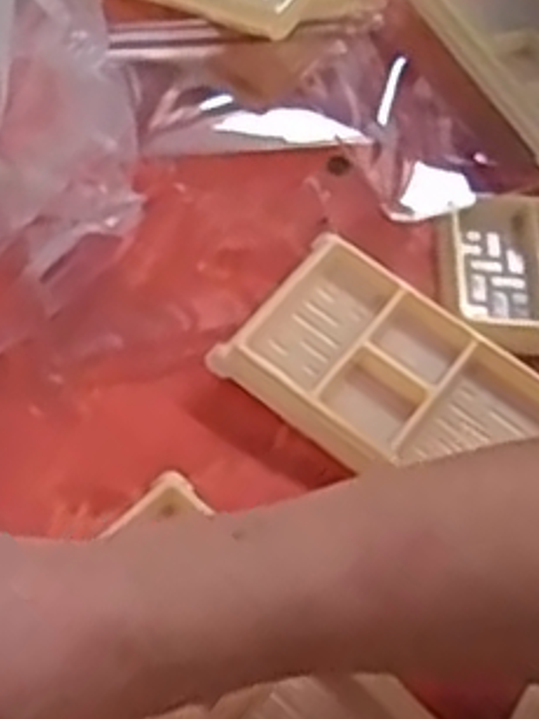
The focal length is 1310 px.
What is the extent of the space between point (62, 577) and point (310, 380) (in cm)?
16.3

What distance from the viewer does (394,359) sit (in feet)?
1.674

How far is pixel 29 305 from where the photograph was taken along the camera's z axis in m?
0.531

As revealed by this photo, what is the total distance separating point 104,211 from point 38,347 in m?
0.062

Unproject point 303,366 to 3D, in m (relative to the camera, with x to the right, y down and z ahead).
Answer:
(0.013, 0.002, 0.513)

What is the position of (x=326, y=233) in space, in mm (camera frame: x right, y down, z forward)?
(24, -52, 542)

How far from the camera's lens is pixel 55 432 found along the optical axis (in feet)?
1.637

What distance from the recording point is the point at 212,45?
0.614 m

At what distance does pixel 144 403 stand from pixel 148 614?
15.0 centimetres

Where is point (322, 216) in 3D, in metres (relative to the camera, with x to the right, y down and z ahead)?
(0.023, -0.061, 0.559)

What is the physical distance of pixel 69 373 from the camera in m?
0.511

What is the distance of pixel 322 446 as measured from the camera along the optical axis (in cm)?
49.4

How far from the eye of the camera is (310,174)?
0.574m

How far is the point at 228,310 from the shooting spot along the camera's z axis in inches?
20.85

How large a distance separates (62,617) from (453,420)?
0.198 meters

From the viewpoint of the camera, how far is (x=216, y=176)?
0.571 m
